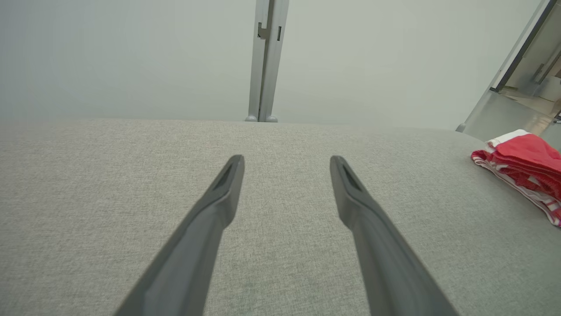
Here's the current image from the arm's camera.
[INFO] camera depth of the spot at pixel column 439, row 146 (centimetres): 42
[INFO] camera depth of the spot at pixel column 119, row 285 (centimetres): 14
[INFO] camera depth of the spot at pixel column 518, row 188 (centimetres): 33
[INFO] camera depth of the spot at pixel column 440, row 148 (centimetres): 41
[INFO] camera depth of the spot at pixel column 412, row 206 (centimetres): 25
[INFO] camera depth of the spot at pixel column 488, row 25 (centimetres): 72
